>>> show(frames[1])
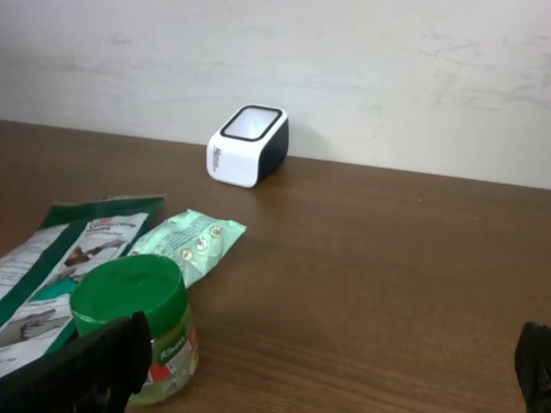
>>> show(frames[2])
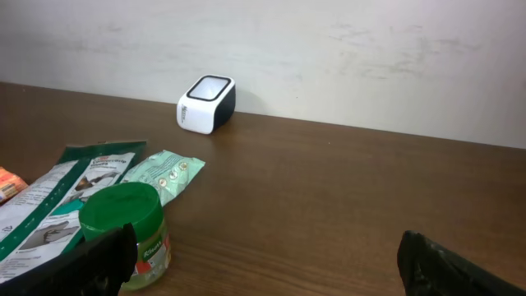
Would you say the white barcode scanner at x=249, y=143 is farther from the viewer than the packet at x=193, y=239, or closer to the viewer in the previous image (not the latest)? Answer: Farther.
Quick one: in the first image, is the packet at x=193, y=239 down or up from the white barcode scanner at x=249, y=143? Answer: Down.
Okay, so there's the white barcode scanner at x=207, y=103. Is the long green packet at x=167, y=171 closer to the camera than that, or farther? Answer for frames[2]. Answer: Closer.
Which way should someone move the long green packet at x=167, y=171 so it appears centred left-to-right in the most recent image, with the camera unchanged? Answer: Right.
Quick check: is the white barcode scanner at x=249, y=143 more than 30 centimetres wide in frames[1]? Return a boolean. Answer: False
